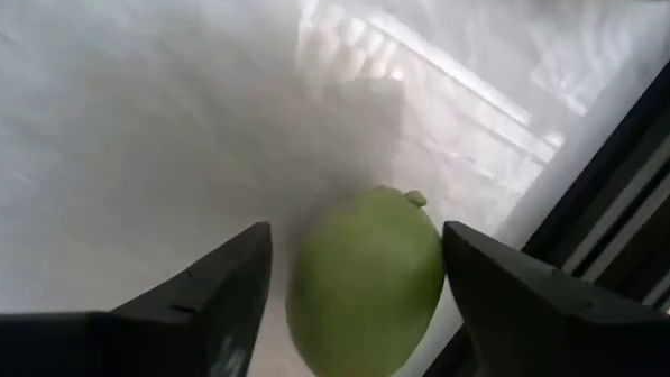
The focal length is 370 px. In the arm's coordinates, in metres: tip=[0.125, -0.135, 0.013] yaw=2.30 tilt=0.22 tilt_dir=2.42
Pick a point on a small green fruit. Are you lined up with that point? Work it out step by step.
Small green fruit: at (367, 281)
Going straight down, the gripper lands at: (356, 238)
Error right in the picture ≈ -0.003 m
Error up in the picture ≈ -0.003 m
Picture right, in the arm's axes = (cos(yaw), sin(yaw)) = (cos(2.30), sin(2.30)) = (-0.666, 0.746)
Picture up, in the arm's axes = (-sin(yaw), cos(yaw)) = (-0.746, -0.666)
Move = error right × picture right + error up × picture up = -0.003 × (-0.666, 0.746) + (-0.003) × (-0.746, -0.666) = (0.004, 0.000) m
New position = tip + move = (0.125, -0.135) + (0.004, 0.000) = (0.129, -0.135) m
Length of the move = √(0.004² + 0.000²) = 0.004 m
Lined up (within 0.02 m)? 0.004 < 0.02, so yes
